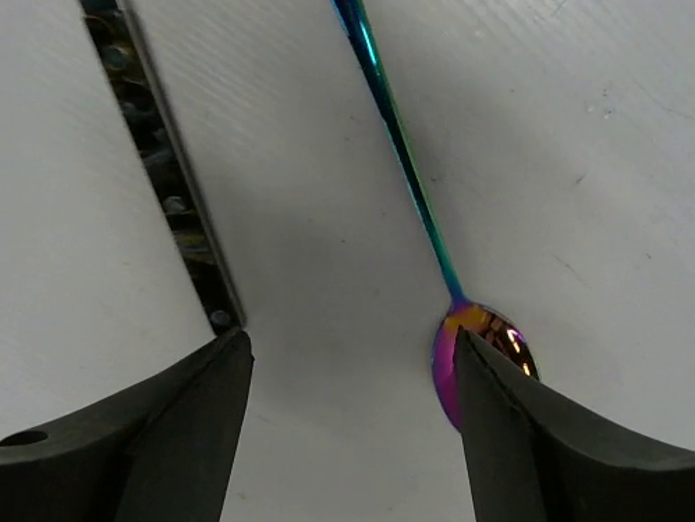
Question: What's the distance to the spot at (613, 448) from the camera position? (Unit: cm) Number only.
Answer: 7

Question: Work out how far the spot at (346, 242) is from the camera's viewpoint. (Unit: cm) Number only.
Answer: 19

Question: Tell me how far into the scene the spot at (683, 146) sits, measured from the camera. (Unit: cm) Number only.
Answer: 17

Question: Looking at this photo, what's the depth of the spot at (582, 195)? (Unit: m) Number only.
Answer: 0.18

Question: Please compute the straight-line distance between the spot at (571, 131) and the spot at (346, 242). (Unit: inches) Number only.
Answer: 3

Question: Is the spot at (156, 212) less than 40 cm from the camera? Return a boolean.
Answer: true

